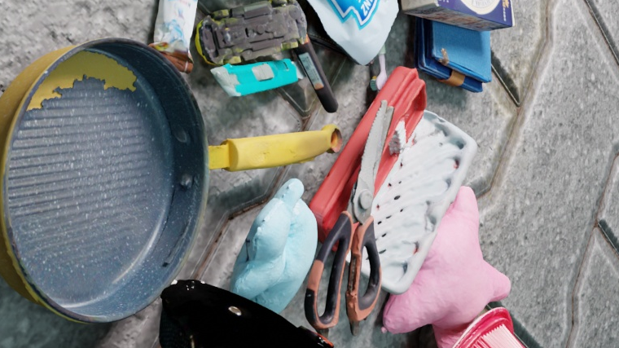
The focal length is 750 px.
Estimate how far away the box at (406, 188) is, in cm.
77.1
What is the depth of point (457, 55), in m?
0.856
